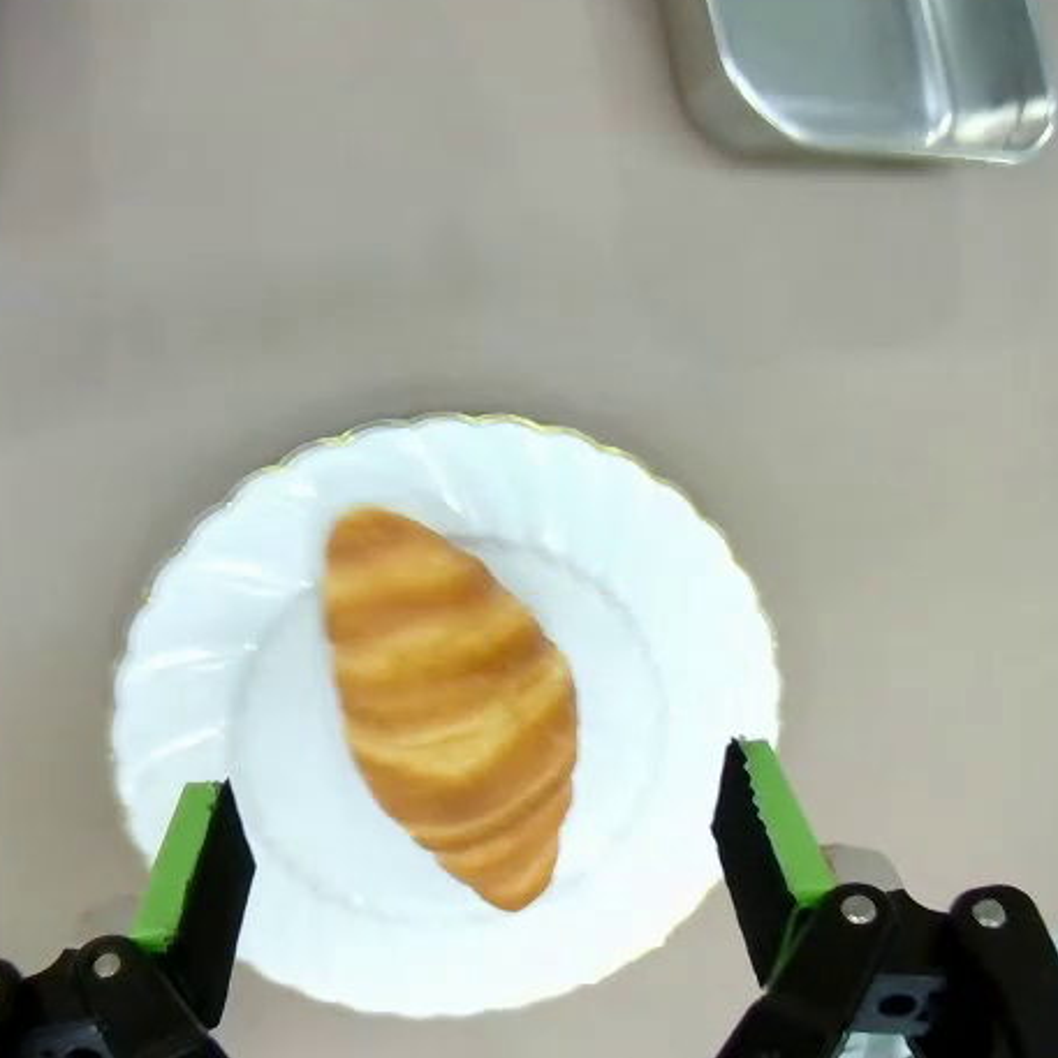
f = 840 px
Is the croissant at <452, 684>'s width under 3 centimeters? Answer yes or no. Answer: No.
